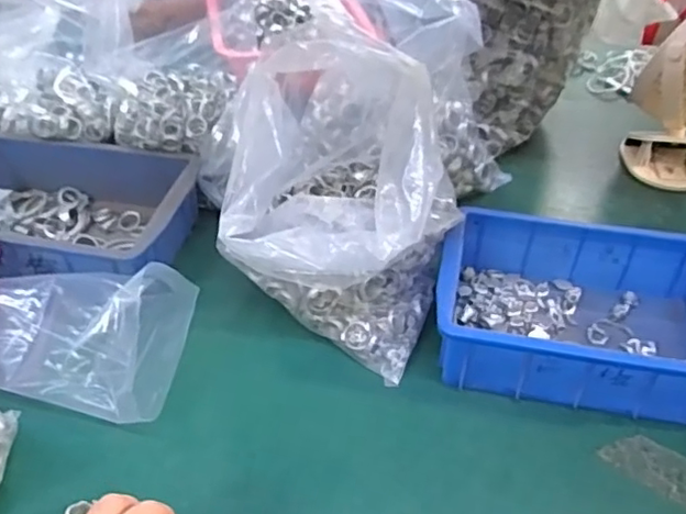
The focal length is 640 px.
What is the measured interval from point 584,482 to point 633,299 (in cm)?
20.9

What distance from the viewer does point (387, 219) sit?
19.13 inches

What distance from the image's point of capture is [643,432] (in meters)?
0.487

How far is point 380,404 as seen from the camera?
50.8cm

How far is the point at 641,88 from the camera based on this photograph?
0.745m

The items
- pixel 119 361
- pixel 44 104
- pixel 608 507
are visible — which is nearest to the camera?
pixel 608 507

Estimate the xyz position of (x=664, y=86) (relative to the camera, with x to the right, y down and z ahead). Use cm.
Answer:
(35.6, -18.6, 72.0)

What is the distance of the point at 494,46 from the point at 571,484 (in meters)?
0.526

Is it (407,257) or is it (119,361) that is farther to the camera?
(407,257)

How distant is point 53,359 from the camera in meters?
0.487

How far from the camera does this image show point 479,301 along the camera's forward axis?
23.26 inches

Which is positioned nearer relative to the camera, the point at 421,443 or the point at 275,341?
the point at 421,443

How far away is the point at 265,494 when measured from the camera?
446mm

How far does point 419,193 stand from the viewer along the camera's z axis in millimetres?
473

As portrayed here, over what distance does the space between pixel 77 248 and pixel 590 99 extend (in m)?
0.744

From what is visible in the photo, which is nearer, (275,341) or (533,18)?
(275,341)

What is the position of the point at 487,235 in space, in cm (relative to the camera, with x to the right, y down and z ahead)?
(14.0, -1.9, 61.6)

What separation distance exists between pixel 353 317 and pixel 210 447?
161mm

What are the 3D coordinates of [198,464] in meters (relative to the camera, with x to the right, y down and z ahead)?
(-0.109, 0.156, 0.466)

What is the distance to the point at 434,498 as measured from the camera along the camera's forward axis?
17.34 inches

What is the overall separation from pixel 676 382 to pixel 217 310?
39.2cm

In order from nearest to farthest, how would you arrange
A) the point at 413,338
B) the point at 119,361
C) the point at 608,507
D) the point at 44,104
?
the point at 608,507 → the point at 119,361 → the point at 413,338 → the point at 44,104

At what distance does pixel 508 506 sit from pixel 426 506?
0.194 feet
